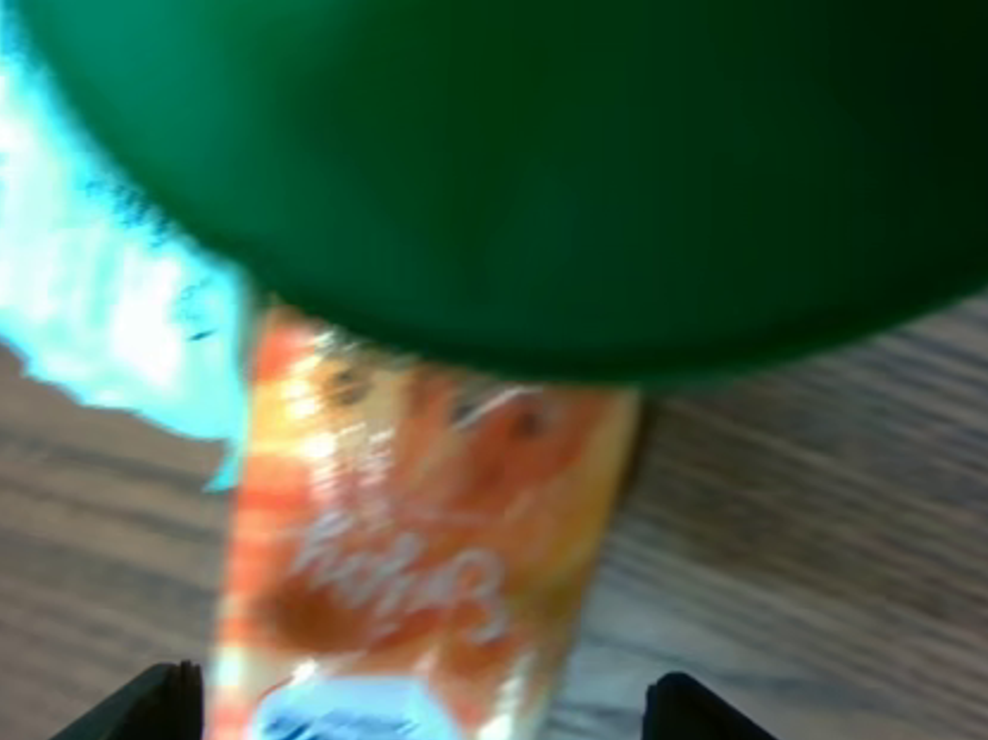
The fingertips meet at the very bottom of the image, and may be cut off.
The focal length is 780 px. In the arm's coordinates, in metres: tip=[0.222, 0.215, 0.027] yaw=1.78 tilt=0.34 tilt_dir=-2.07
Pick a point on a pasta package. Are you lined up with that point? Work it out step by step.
Pasta package: pixel (432, 484)
Spot straight below the gripper: (438, 672)
Offset right in the image ≈ -0.002 m
Offset up in the image ≈ 0.026 m
Image right, in the arm's axes = (cos(yaw), sin(yaw)) = (cos(1.78), sin(1.78)) = (-0.208, 0.978)
Image up, in the arm's axes = (-sin(yaw), cos(yaw)) = (-0.978, -0.208)
Move = offset right × image right + offset up × image up = -0.002 × (-0.208, 0.978) + 0.026 × (-0.978, -0.208) = (-0.025, -0.007) m
Target = tip + move = (0.222, 0.215) + (-0.025, -0.007) = (0.197, 0.208) m
Distance to move = √((-0.025)² + (-0.007)²) = 0.026 m
Lined up (within 0.02 m)? 0.026 ≥ 0.02, so no
